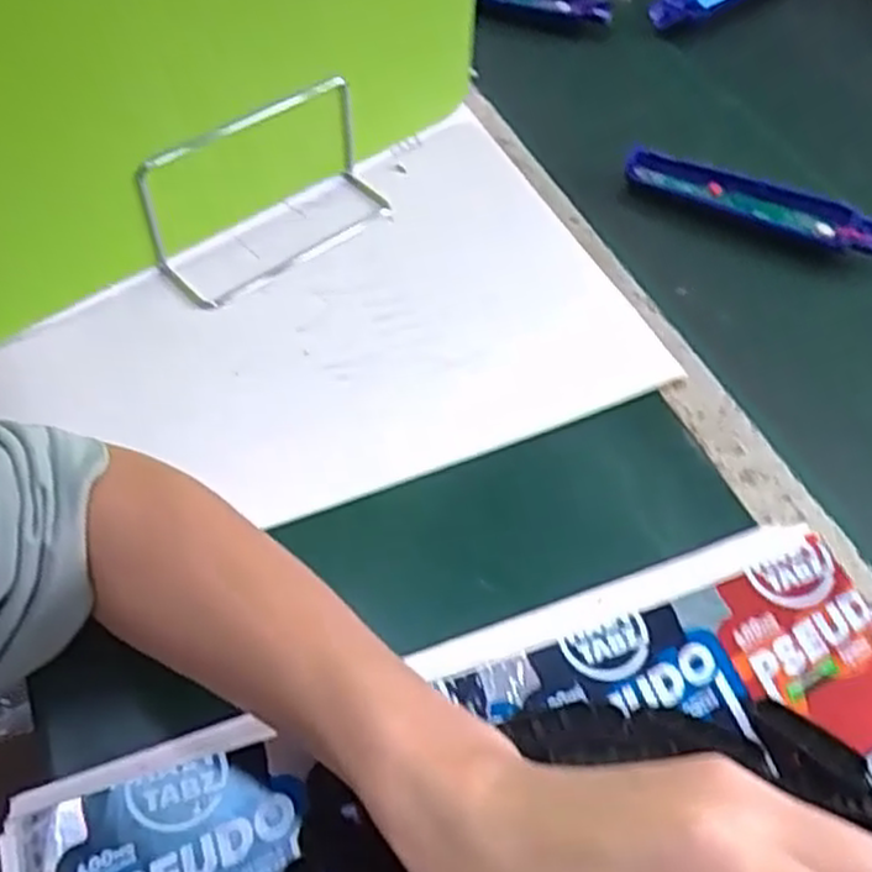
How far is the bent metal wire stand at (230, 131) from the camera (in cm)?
55.6
